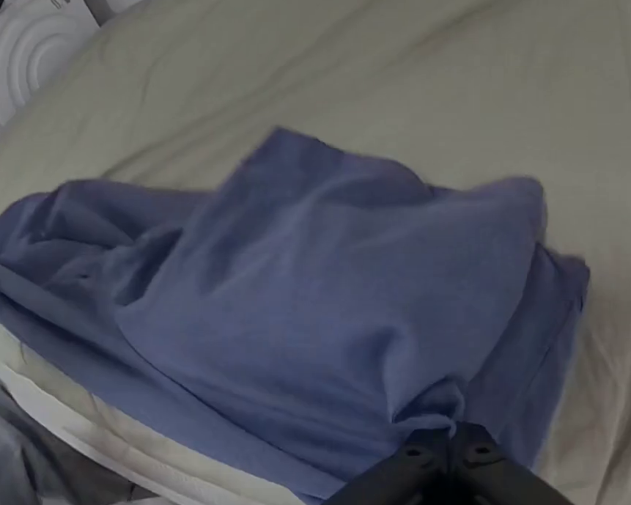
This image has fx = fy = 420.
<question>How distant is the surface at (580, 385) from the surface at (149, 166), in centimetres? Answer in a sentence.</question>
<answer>The 3D distance between the surface at (149, 166) and the surface at (580, 385) comes to 39.7cm.</answer>
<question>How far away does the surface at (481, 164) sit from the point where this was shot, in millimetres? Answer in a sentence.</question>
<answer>The distance between the lens and the surface at (481, 164) is 227mm.</answer>
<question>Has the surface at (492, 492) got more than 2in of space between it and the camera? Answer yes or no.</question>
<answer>yes</answer>
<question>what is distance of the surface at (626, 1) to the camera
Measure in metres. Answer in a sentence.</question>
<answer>The distance from the camera to the surface at (626, 1) is 0.265m.</answer>
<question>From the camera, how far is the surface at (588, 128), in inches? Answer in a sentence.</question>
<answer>The distance from the camera to the surface at (588, 128) is 8.2in.</answer>
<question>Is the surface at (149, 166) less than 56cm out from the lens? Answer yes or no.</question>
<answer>yes</answer>
